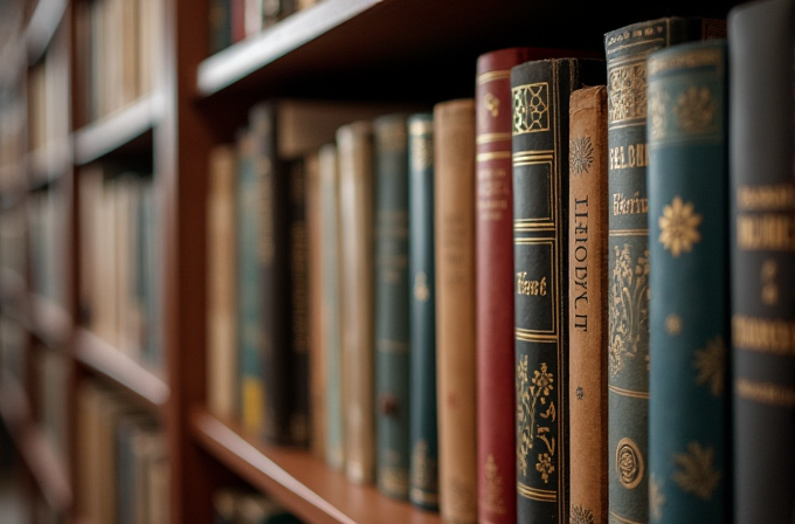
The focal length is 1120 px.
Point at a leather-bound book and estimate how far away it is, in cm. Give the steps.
Position in the image: (422, 312)
Opposite edges: (422, 116), (422, 505)
Size in the image = 505 − 116 = 389 px
True size ≈ 21.9 cm
Depth = focal length × true size ÷ size in the image = 1120 × 21.9 ÷ 389 = 63.1 cm
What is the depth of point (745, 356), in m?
0.43
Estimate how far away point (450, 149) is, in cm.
59.1
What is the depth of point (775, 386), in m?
0.42
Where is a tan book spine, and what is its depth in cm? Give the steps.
Position in the image: (358, 292)
Opposite edges: (358, 121), (361, 482)
Size in the image = √((361 − 358)² + (482 − 121)²) = 361 px
True size ≈ 22.1 cm
Depth = focal length × true size ÷ size in the image = 1120 × 22.1 ÷ 361 = 68.6 cm
